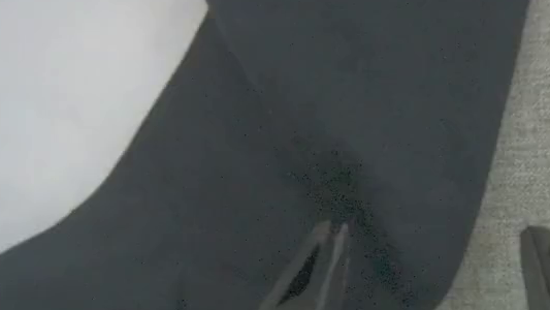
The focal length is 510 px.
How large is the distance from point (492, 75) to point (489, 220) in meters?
0.04

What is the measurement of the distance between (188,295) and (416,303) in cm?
6.6

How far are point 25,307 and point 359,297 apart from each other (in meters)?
0.10

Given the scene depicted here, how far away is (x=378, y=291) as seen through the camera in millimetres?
137

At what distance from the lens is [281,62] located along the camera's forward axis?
0.479 feet

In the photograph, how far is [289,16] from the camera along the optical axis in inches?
5.78

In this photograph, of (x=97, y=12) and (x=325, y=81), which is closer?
(x=325, y=81)

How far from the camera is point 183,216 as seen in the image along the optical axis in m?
0.16

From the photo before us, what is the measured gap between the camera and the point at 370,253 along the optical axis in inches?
5.29

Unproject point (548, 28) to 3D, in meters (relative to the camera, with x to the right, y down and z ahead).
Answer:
(0.075, -0.036, 0.130)

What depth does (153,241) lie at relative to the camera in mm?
161

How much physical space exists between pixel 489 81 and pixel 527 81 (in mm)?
12

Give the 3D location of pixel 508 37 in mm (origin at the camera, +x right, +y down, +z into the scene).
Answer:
(63, -33, 131)

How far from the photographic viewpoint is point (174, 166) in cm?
16.1

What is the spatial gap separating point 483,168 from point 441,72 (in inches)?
1.12

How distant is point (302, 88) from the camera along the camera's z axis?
0.14m

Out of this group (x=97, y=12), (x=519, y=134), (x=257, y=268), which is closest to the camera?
(x=519, y=134)

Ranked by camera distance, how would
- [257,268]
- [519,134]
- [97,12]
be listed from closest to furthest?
[519,134]
[257,268]
[97,12]

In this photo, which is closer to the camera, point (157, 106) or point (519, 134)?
point (519, 134)

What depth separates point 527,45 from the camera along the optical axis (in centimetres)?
13.2

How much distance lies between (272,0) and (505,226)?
90 mm

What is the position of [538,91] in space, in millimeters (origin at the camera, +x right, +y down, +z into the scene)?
(72, -18, 130)
